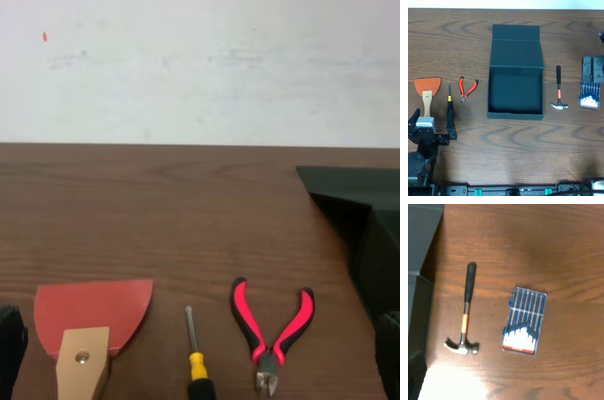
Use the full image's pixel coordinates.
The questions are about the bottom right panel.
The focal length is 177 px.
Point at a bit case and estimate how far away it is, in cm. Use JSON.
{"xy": [524, 327], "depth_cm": 37.2}
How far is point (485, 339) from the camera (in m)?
0.363
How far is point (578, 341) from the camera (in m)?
0.385
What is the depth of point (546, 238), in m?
0.404
